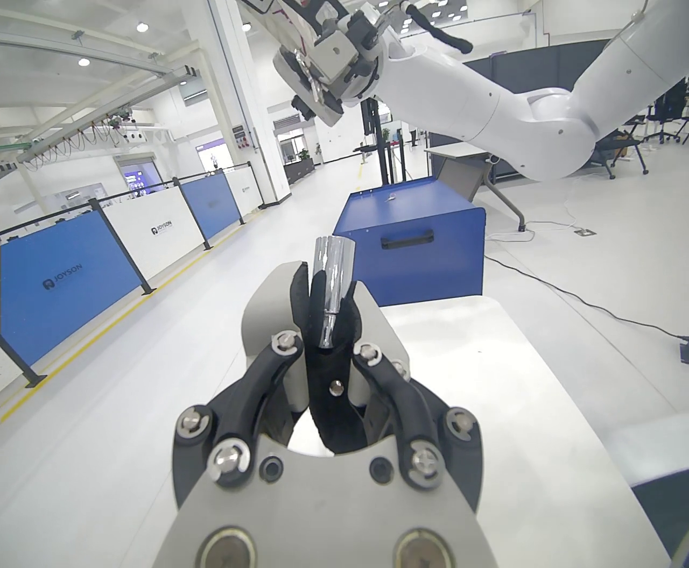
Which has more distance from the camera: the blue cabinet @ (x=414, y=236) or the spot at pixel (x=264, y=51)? The spot at pixel (x=264, y=51) is deeper.
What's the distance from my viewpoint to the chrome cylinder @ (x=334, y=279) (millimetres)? The camera is 117 mm from the chrome cylinder @ (x=334, y=279).
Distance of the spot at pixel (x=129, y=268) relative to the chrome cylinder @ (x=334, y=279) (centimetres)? Somewhere around 370.5 cm.
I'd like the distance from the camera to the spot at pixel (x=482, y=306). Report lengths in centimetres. Roughly 63.9 cm.
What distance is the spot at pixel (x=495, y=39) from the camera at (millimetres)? 5055 mm.
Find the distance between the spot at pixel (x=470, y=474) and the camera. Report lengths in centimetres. 6.1 cm or so.
